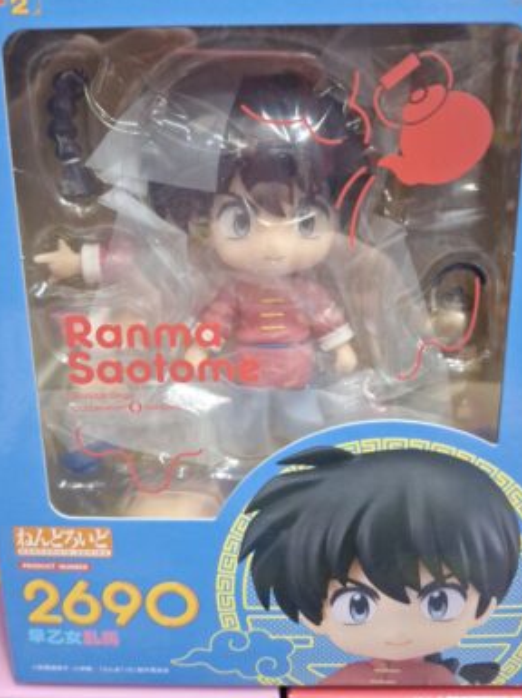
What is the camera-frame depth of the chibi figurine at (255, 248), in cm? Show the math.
Opposite edges: (56, 279), (296, 72)
Physical size across the line of sight ≈ 8.5 cm
Size in pixels = sqrt((296 - 56)^2 + (279 - 72)^2) = 317 px
Focal length ≈ 640 px
Distance from the camera = focal length * physical size / size in pixels = 640 * 8.5 / 317 = 17.2 cm
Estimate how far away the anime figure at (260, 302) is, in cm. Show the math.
Opposite edges: (32, 269), (510, 269)
Physical size across the line of sight ≈ 12.9 cm
Size in pixels = 510 - 32 = 478 px
Distance from the camera = focal length * physical size / size in pixels = 640 * 12.9 / 478 = 17.3 cm
